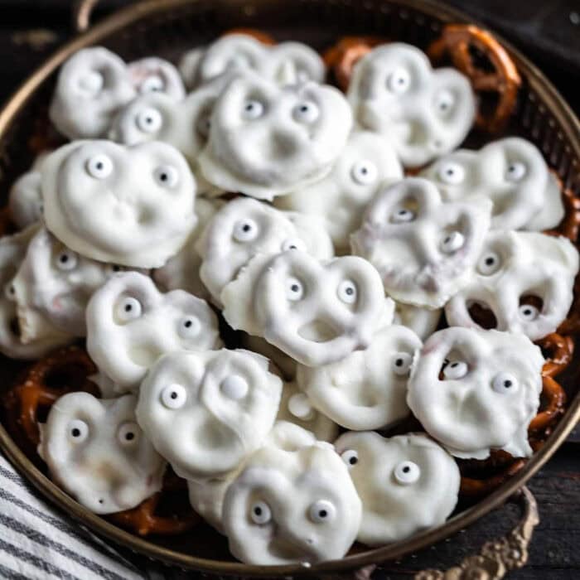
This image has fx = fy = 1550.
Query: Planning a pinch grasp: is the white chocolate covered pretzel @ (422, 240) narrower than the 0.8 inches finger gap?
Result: No
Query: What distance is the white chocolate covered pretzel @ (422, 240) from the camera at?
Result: 21 inches
